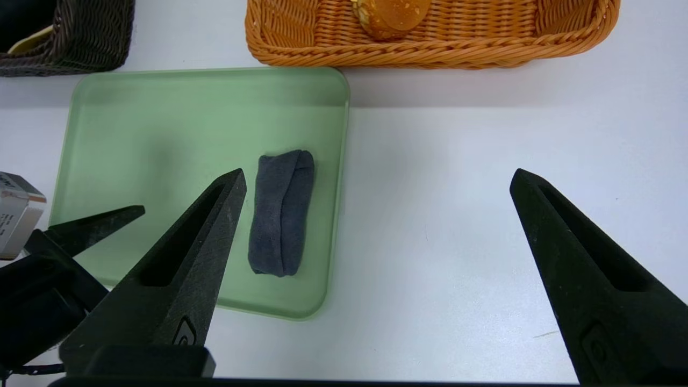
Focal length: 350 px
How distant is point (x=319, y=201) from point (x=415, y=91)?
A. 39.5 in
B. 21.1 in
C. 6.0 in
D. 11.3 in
C.
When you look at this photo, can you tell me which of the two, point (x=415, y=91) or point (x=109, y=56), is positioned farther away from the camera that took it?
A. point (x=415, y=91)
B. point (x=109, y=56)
B.
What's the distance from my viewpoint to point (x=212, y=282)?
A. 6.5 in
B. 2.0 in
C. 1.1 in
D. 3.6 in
D.
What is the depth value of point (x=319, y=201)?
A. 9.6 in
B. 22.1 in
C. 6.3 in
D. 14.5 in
D.
